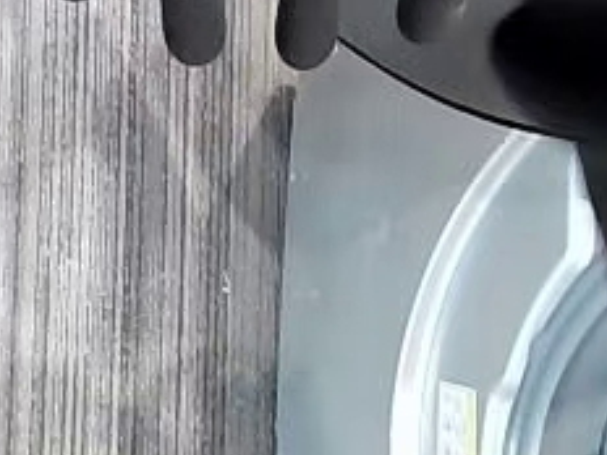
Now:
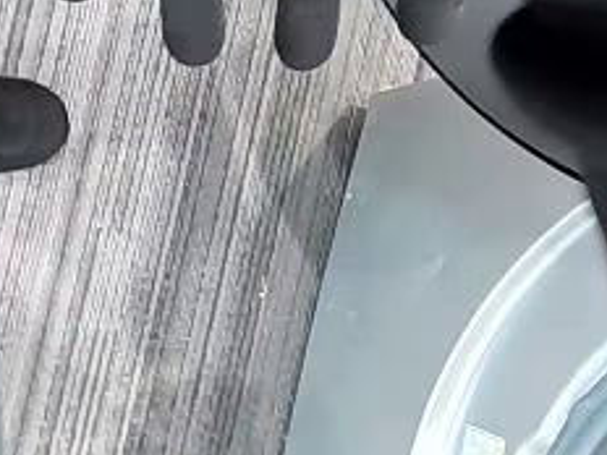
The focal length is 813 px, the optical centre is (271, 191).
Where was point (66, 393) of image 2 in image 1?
[47, 426]
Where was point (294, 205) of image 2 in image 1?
[241, 195]
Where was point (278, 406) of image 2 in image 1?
[263, 396]
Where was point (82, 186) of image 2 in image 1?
[22, 218]
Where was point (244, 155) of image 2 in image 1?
[181, 155]
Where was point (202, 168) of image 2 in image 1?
[141, 176]
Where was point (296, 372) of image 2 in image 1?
[276, 359]
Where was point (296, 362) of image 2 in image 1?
[274, 349]
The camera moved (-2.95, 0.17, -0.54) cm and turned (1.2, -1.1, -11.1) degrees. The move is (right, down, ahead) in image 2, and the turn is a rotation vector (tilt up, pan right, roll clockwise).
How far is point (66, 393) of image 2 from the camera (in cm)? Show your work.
In image 1: (47, 426)
Lens distortion: small
Corrected for the turn = (47, 426) rotated by (-1.2, 1.1, 11.1) degrees = (20, 397)
Disparity in x = 20 - 66 = -46 px
Pixels from centre = 20 - 271 = -251 px
Depth = (focal length × move right - pixels from centre × move ahead) / disparity = (813 × (-2.95) - (-251) × (-0.54)) / (-46) = (-2398.35 - 135.54) / (-46) = -2533.89 / (-46) = 55.1 cm
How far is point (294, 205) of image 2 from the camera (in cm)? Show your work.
In image 1: (241, 195)
Lens distortion: small
Corrected for the turn = (241, 195) rotated by (-1.2, 1.1, 11.1) degrees = (255, 208)
Disparity in x = 255 - 294 = -39 px
Pixels from centre = 255 - 271 = -16 px
Depth = (focal length × move right - pixels from centre × move ahead) / disparity = (813 × (-2.95) - (-16) × (-0.54)) / (-39) = (-2398.35 - 8.64) / (-39) = -2406.99 / (-39) = 61.7 cm
